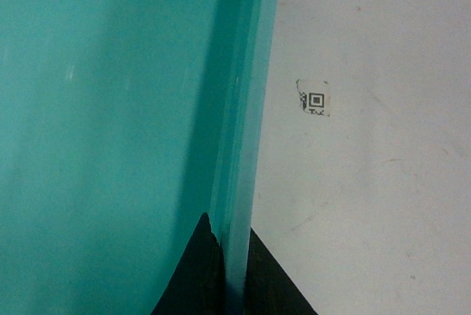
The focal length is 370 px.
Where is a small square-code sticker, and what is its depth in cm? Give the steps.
Location: (313, 92)
Edges: (300, 98), (330, 98)
Size in the image = 330 − 300 = 30 px
Actual size ≈ 1.6 cm
Distance = focal length × actual size / size in the image = 370 × 1.6 / 30 = 19.7 cm
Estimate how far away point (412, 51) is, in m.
0.204
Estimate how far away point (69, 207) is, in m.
0.185
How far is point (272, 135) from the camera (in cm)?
19.2
